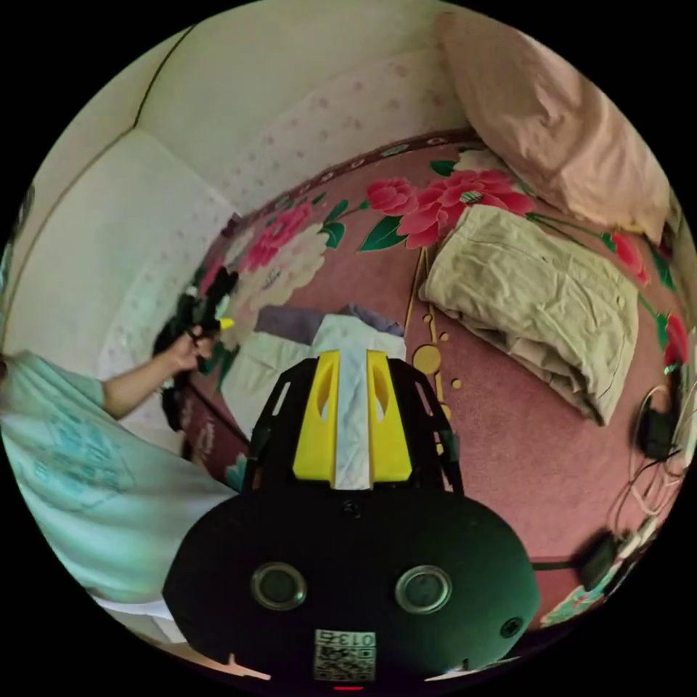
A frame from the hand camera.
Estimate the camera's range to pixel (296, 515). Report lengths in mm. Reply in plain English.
In camera coordinates, pixel (296, 515) has a depth of 43 millimetres.
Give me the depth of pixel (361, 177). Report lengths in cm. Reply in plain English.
Along the camera's viewing axis, pixel (361, 177) is 84.0 centimetres out.
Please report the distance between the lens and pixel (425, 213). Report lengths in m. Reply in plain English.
The camera sees pixel (425, 213) at a depth of 0.494 metres.
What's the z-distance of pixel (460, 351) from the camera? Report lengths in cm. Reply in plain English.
Pixel (460, 351) lies at roughly 31.3 centimetres from the camera.
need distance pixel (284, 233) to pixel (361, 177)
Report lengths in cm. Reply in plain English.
Pixel (284, 233) and pixel (361, 177) are 52.1 centimetres apart.
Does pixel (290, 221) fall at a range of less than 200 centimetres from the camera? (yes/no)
yes
